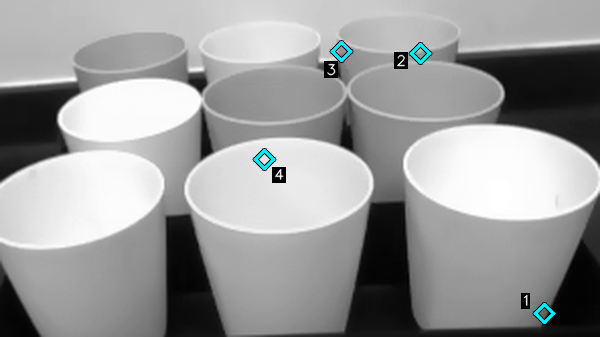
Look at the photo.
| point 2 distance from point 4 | 14.0 cm |
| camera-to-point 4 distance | 30.0 cm |
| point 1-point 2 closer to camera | point 1 |
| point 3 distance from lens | 41.1 cm |
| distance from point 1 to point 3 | 19.7 cm |
